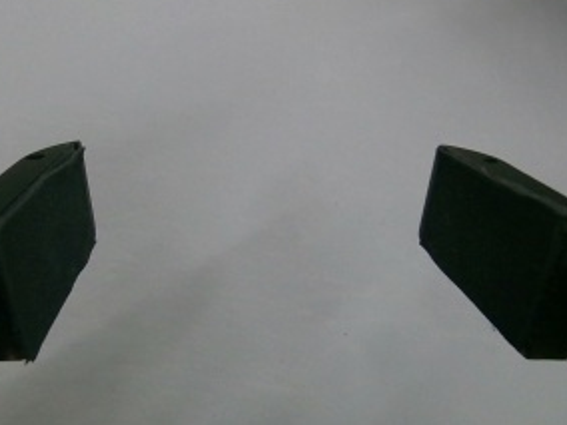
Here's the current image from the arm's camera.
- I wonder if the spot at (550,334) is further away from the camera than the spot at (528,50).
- No
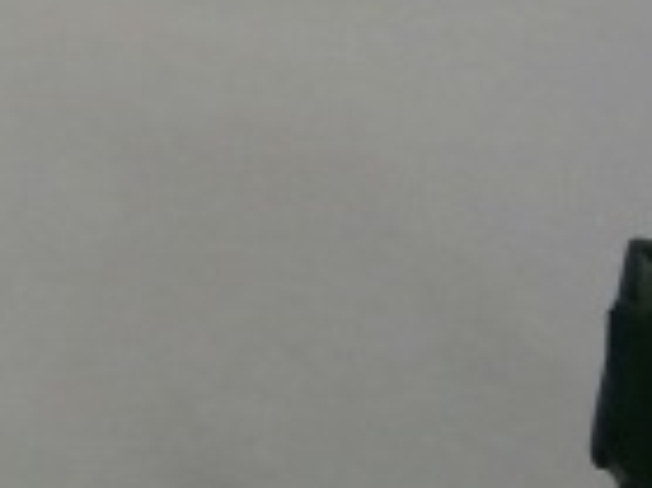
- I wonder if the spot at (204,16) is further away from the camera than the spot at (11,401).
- Yes
